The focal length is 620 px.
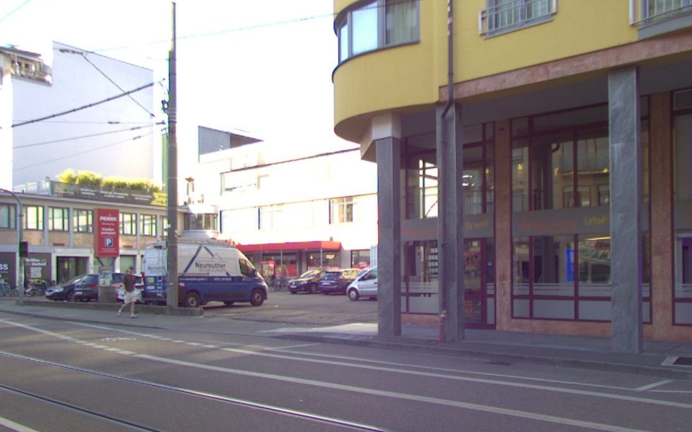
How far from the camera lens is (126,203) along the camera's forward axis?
152ft

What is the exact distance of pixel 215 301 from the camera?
24216 millimetres

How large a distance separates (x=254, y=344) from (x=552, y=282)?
840cm

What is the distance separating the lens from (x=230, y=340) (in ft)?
58.6

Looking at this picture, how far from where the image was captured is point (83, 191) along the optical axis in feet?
144

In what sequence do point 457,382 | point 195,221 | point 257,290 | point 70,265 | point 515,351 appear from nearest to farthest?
point 457,382, point 515,351, point 257,290, point 70,265, point 195,221

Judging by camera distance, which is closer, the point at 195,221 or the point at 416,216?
the point at 416,216

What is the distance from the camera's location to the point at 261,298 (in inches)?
1032

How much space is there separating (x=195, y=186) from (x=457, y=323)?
139 feet

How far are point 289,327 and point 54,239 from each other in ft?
90.0

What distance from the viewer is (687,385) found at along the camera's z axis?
934cm

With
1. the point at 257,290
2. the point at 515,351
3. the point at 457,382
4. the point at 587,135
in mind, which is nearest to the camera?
the point at 457,382

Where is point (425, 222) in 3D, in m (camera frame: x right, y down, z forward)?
(2.41, 0.20, 18.95)

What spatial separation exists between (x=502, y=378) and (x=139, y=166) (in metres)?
47.8

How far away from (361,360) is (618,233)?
6.20m

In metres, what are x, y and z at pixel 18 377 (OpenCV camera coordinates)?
(-5.77, 2.75, 10.53)

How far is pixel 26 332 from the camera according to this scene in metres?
22.1

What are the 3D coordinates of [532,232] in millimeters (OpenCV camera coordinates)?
(4418, 392, 14797)

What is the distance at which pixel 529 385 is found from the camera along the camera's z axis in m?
9.91

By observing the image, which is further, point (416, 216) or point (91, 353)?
point (416, 216)

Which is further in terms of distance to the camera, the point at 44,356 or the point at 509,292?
the point at 509,292

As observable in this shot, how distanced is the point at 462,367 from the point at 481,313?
5.62 meters

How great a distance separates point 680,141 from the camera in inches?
517
